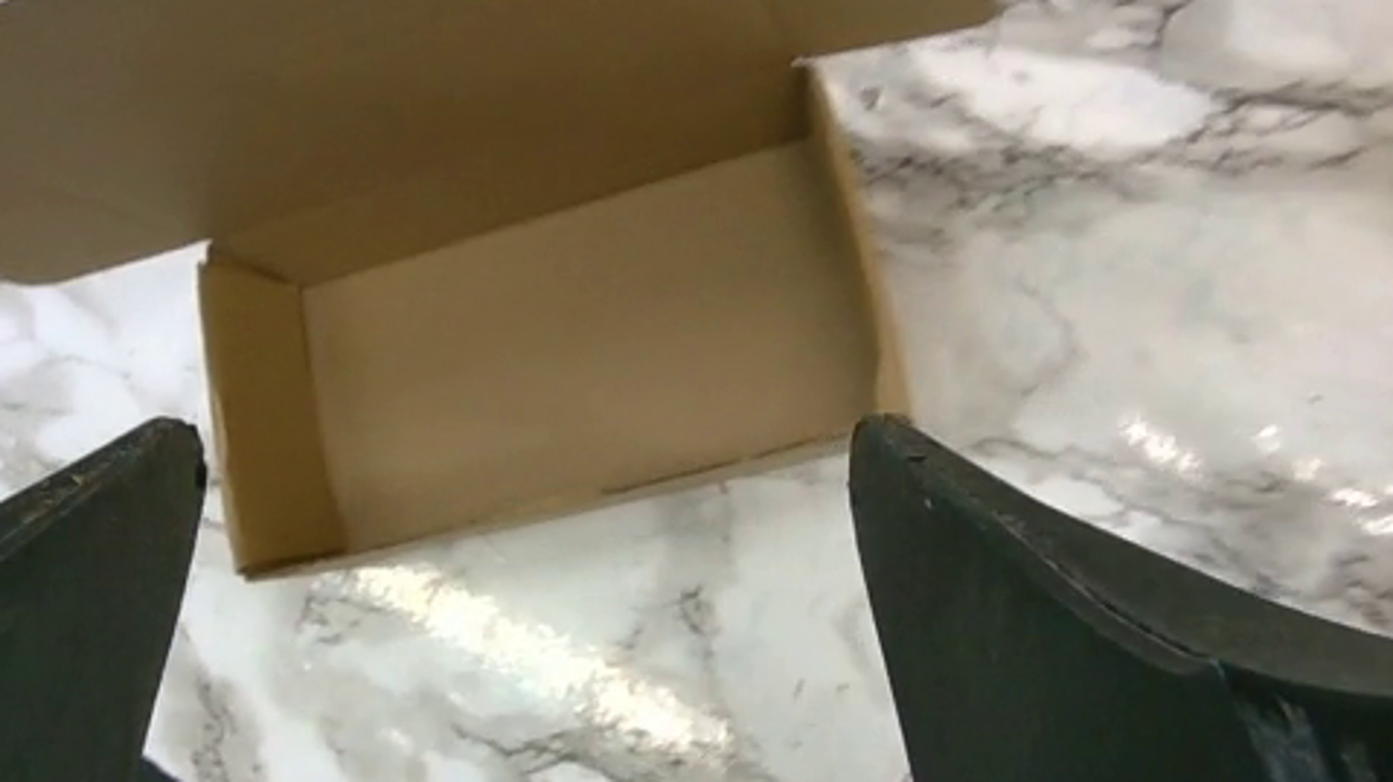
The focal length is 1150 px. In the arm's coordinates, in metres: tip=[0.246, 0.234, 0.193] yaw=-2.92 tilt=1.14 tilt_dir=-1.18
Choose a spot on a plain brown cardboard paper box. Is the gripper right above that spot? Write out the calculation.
Plain brown cardboard paper box: at (472, 94)
Spot straight below the gripper: (769, 503)
Error right in the image ≈ -0.045 m
Error up in the image ≈ 0.089 m
Image right, in the arm's axes = (cos(yaw), sin(yaw)) = (cos(-2.92), sin(-2.92)) = (-0.976, -0.220)
Image up, in the arm's axes = (-sin(yaw), cos(yaw)) = (0.220, -0.976)
Move = error right · image right + error up · image up = -0.045 · (-0.976, -0.220) + 0.089 · (0.220, -0.976) = (0.064, -0.077) m
Target = tip + move = (0.246, 0.234) + (0.064, -0.077) = (0.310, 0.157) m
Distance to move = √(0.064² + (-0.077)²) = 0.100 m
Lined up (within 0.02 m)? 0.100 ≥ 0.02, so no
